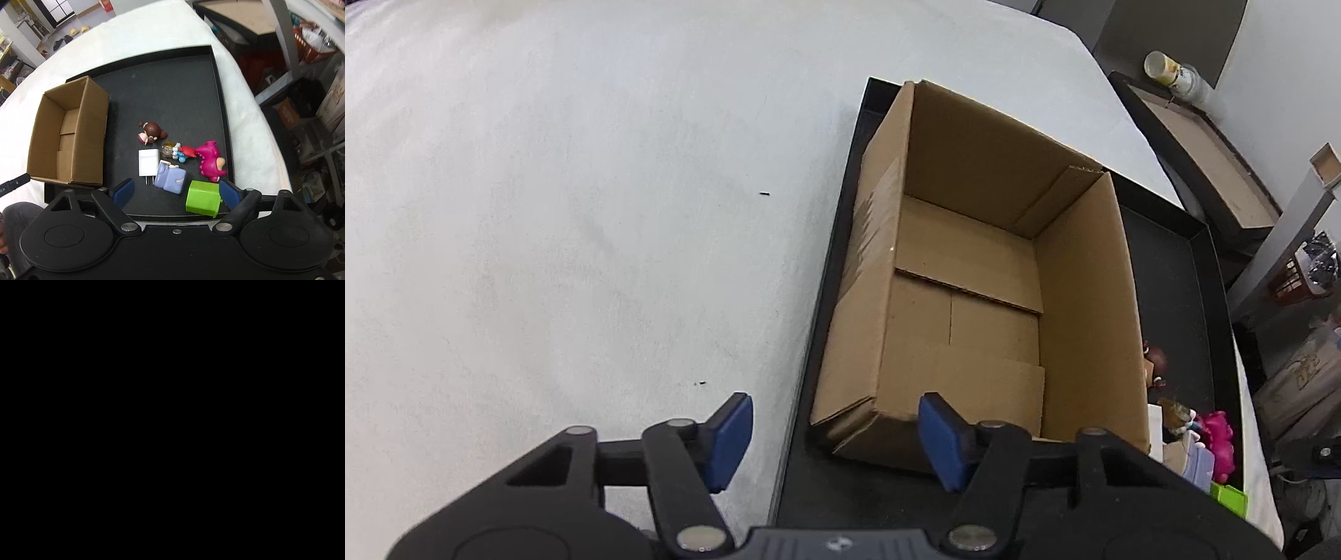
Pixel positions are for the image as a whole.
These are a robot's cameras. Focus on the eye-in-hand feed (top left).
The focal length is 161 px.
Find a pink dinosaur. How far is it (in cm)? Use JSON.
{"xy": [210, 160], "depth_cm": 25.0}
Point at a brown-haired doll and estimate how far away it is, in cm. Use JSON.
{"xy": [151, 131], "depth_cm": 27.8}
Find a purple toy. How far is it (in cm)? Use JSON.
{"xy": [171, 176], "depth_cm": 23.9}
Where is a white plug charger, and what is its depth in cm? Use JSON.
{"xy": [147, 162], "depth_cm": 27.2}
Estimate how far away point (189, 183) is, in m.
0.27
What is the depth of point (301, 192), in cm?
42.5
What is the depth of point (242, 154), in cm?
26.2
